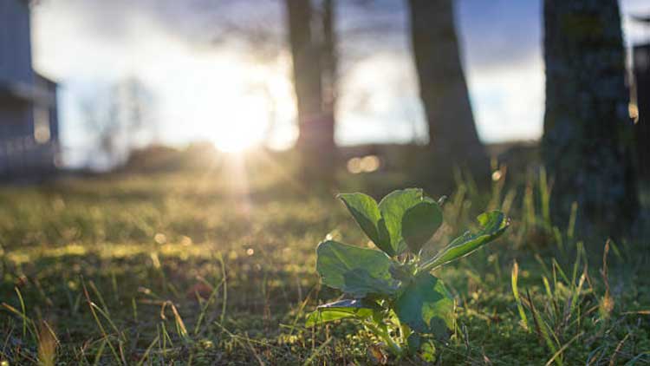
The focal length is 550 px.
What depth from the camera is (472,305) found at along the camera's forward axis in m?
1.81

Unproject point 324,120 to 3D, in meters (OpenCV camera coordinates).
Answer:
(-0.01, -0.92, 8.02)

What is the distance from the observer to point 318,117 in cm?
793

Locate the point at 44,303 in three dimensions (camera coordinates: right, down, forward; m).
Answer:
(-1.05, 0.45, 2.04)

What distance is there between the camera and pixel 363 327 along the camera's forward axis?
1.59 m

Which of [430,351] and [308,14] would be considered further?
[308,14]

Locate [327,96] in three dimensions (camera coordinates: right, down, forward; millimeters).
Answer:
(57, -2277, 14477)

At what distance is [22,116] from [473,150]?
16591 millimetres

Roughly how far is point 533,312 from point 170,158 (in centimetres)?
2251

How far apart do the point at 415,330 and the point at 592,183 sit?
2.07m

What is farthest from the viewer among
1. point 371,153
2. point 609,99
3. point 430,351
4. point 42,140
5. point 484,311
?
point 42,140

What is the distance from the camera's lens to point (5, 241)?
3824 mm

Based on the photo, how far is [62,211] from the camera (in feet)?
17.8

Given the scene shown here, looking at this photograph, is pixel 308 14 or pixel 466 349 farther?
pixel 308 14

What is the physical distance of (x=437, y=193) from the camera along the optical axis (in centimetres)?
525

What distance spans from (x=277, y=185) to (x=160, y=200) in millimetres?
2173

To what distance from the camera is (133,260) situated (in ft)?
8.93

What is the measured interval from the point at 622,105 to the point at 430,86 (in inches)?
99.9

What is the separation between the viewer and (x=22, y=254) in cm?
302

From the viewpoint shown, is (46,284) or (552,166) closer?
(46,284)

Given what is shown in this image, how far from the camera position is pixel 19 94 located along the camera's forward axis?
639 inches

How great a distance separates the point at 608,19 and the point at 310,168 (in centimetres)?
553

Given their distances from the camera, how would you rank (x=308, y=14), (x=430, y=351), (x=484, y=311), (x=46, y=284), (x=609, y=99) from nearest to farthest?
(x=430, y=351) → (x=484, y=311) → (x=46, y=284) → (x=609, y=99) → (x=308, y=14)
